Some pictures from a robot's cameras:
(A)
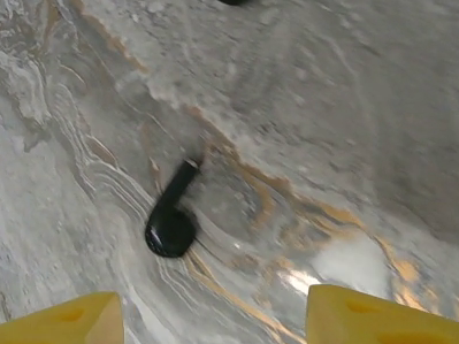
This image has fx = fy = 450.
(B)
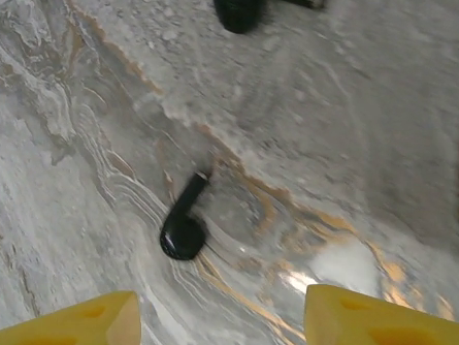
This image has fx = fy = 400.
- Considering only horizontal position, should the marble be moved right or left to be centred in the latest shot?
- Right
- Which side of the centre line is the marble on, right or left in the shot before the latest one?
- Left
